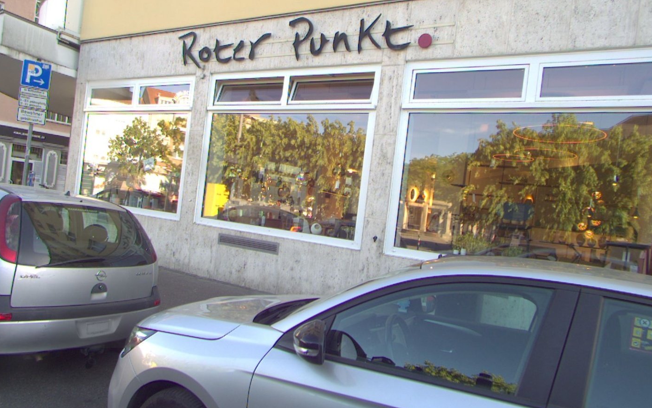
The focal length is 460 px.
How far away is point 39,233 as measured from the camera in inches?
132

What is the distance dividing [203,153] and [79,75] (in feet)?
13.6

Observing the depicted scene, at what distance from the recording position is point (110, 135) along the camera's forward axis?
1052cm

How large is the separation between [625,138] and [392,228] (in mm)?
8416

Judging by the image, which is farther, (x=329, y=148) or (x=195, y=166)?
(x=329, y=148)

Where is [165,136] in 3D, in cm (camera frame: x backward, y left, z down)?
(-1516, 536, -216)

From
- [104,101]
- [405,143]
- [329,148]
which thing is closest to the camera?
[405,143]

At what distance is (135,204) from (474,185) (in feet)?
47.5

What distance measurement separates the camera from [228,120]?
340 inches

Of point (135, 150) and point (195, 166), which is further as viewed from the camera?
point (135, 150)

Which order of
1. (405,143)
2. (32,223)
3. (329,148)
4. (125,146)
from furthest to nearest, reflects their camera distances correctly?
(329,148), (125,146), (405,143), (32,223)

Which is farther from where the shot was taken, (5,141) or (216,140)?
(5,141)

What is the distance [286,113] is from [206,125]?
1.68 metres

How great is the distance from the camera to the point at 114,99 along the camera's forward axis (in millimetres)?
10544

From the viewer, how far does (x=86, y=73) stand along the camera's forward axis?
9.89 meters

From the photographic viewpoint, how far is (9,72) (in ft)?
33.4

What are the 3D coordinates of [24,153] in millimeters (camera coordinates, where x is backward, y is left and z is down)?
(-24374, 16466, -2635)

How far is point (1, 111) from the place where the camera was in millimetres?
23275

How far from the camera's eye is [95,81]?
9782 mm

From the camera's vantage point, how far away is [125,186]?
942cm

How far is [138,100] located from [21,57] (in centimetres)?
257

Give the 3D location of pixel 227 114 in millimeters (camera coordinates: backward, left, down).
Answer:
(-8052, 1733, -1503)

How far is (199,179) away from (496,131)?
6126 millimetres
